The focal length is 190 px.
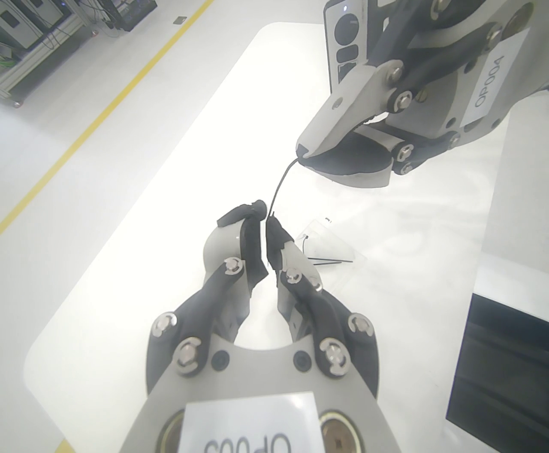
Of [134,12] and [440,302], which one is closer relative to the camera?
[440,302]

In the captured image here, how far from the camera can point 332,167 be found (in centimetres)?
9.9

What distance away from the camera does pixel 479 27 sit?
7.4 cm

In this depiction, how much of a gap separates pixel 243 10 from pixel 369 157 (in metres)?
2.70

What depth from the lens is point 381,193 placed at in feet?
1.09

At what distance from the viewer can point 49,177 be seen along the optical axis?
1566mm

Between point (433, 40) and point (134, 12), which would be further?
point (134, 12)

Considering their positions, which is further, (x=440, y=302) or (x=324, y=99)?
(x=324, y=99)

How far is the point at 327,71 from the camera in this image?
45.5cm

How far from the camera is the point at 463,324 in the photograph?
0.825 ft

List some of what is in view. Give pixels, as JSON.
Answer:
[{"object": "clear flat tray", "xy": [332, 240]}, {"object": "thin black zip tie", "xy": [279, 184]}]

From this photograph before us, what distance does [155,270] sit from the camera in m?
0.36

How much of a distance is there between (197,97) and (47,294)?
172.6 centimetres

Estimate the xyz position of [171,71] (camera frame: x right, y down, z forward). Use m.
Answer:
(-0.842, -1.395, 1.737)

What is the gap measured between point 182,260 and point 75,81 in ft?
9.49

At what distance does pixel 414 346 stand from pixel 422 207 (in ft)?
0.68

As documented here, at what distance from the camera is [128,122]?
5.290 feet

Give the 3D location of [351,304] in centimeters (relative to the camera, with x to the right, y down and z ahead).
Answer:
(12.9, 11.8, 28.3)
